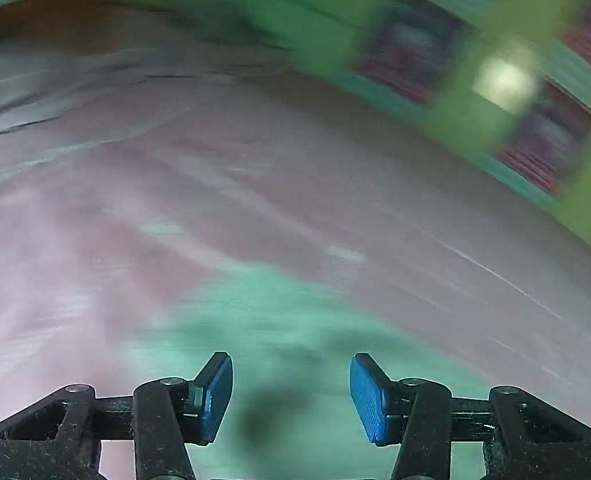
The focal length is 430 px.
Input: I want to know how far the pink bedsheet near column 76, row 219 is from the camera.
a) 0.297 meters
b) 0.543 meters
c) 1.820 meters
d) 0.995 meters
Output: a)
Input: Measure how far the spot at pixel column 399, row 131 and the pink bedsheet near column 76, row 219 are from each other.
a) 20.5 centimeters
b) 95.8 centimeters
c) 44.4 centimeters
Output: b)
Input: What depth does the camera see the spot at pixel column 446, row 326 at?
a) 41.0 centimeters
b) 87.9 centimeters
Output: a)
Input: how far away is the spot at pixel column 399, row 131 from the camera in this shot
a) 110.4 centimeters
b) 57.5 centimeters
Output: a)
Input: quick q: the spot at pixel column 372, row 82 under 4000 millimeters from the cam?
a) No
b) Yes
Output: b)
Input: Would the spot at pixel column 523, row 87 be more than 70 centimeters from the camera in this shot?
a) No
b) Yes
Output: b)
